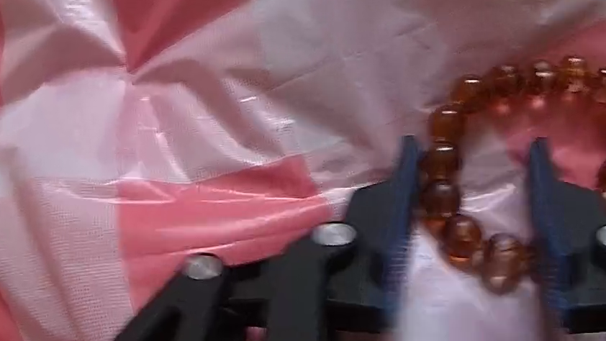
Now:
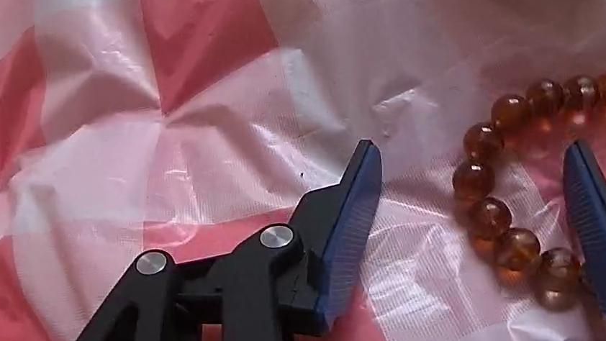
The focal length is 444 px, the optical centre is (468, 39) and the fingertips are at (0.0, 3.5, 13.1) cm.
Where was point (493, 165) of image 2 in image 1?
[460, 142]
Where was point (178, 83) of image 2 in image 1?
[145, 38]
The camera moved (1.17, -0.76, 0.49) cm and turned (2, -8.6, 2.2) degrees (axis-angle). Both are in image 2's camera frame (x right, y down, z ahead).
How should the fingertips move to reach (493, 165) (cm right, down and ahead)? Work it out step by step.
Same point in image 1: (460, 142)
Lens distortion: small
Without the rotation = (460, 142) rotated by (-2, 8.6, -2.2) degrees = (532, 158)
Parallax in x = 532 - 493 = 39 px
Pixels from centre = 532 - 468 = 64 px
Depth = (focal length * move right - pixels from centre * move ahead) / parallax = (444 * 1.17 - 64 * 0.49) / 39 = (519.48 - 31.36) / 39 = 488.12 / 39 = 12.5 cm
Right of the camera = (x - centre x) * depth / focal length = (493 - 468) * 12.5 / 444 = 0.7 cm
Down from the camera = (y - centre y) * depth / focal length = (165 - 39) * 12.5 / 444 = 3.5 cm
From the fingertips = (right, down, depth) - fingertips = (0.7, 3.5, 12.5) - (0.0, 3.5, 13.1) = (0.7, 0.0, -0.6) cm
Between the fingers? yes
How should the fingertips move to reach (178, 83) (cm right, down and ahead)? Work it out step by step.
Same point in image 1: (145, 38)
Lens distortion: too large to triangulate
Depth by eye: about 13.7 cm
Right of the camera: about -10.6 cm
Down from the camera: about 1.6 cm
From the fingertips = (right, down, depth) - fingertips = (-10.6, 1.6, 13.7) - (0.0, 3.5, 13.1) = (-10.6, -1.9, 0.6) cm
Between the fingers? no
